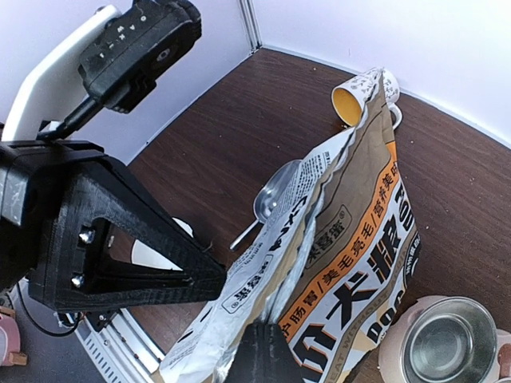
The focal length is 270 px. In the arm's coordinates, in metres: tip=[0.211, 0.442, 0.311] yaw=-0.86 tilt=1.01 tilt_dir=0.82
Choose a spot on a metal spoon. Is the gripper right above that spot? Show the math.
Metal spoon: at (265, 203)
Spot straight below the gripper: (303, 342)
Gap right in the picture ≈ -0.045 m
Gap up in the picture ≈ 0.216 m
Picture right, in the arm's axes = (cos(yaw), sin(yaw)) = (cos(-0.86), sin(-0.86)) = (0.652, -0.758)
Picture up, in the arm's axes = (-sin(yaw), cos(yaw)) = (0.758, 0.652)
Move = gap right * picture right + gap up * picture up = -0.045 * (0.652, -0.758) + 0.216 * (0.758, 0.652) = (0.134, 0.175) m
New position = tip + move = (0.211, 0.442) + (0.134, 0.175) = (0.345, 0.617) m
Length of the move = sqrt(0.134^2 + 0.175^2) = 0.220 m
Lined up (within 0.02 m)? 0.220 >= 0.02, so no
